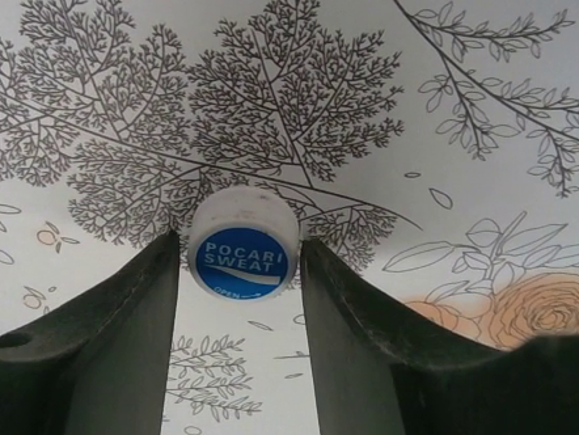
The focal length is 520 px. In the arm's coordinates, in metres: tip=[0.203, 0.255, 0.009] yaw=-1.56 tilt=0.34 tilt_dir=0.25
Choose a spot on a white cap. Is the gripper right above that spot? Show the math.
White cap: pixel (242, 258)
Going straight down, the gripper lands at: (238, 247)
Error right in the picture ≈ 0.003 m
Error up in the picture ≈ 0.009 m (as if seen from straight overhead; perspective puts the point's pixel below the landing spot)
Picture right, in the arm's axes = (cos(yaw), sin(yaw)) = (cos(-1.56), sin(-1.56)) = (0.011, -1.000)
Picture up, in the arm's axes = (-sin(yaw), cos(yaw)) = (1.000, 0.011)
Move = error right * picture right + error up * picture up = 0.003 * (0.011, -1.000) + 0.009 * (1.000, 0.011) = (0.009, -0.003) m
Goal = tip + move = (0.203, 0.255) + (0.009, -0.003) = (0.212, 0.252) m
Length of the move = sqrt(0.009^2 + (-0.003)^2) = 0.009 m
Lined up (within 0.02 m)? 0.009 < 0.02, so yes
